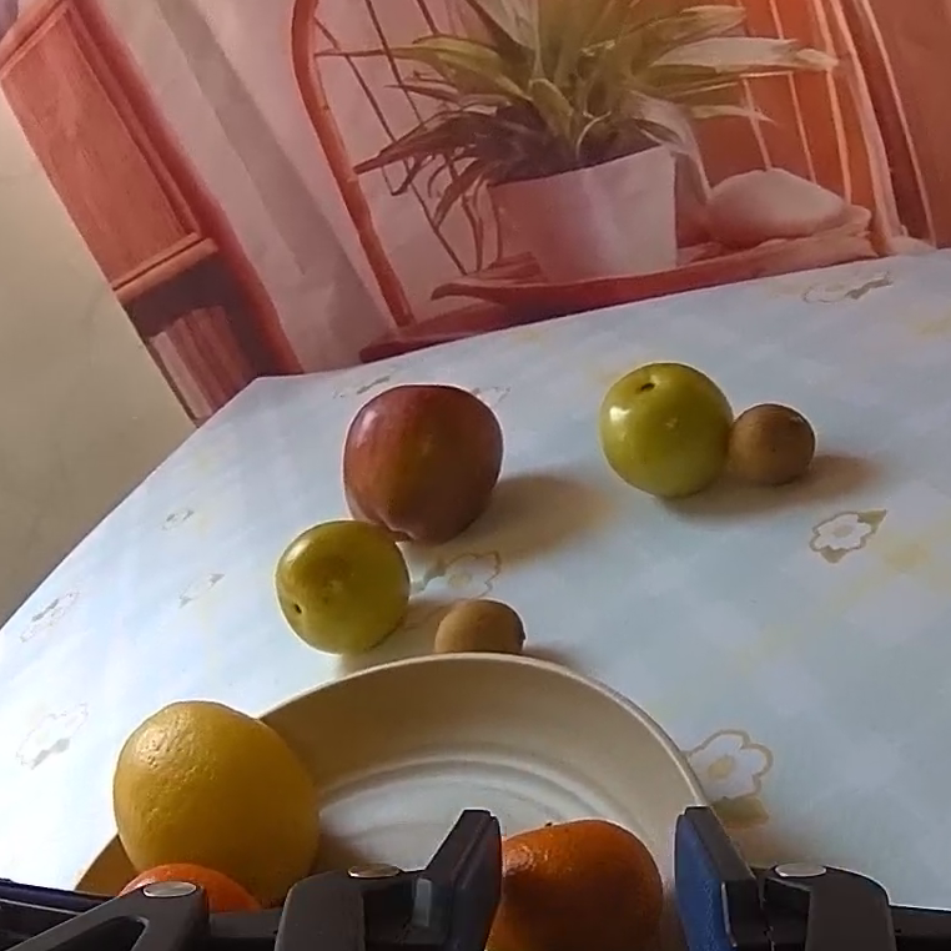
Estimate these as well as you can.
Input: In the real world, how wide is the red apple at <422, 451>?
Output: About 6.1 cm.
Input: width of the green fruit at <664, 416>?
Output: About 4.5 cm.
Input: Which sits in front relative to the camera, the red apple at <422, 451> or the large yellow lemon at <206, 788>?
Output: The large yellow lemon.
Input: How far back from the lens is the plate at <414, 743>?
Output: About 25.7 cm.
